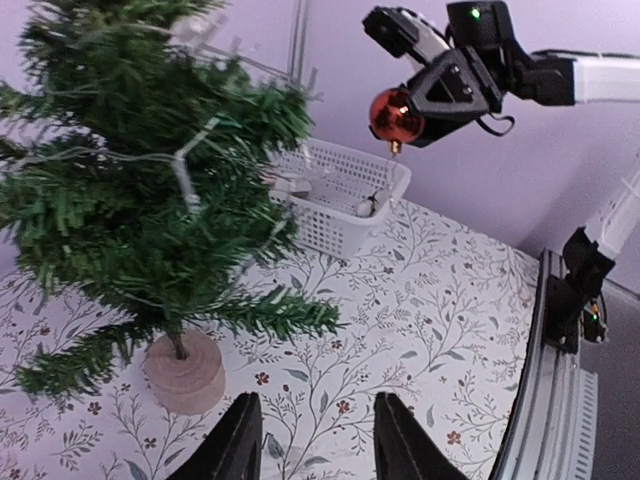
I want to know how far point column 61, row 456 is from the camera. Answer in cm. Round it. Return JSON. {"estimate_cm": 23}
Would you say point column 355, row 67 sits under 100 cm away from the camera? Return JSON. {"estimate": true}
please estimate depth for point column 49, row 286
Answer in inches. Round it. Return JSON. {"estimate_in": 6}
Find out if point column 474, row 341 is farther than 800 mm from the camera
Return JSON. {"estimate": false}
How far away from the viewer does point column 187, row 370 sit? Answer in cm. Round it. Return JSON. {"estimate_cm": 30}
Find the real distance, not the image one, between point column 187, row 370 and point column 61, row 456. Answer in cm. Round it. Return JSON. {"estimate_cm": 18}
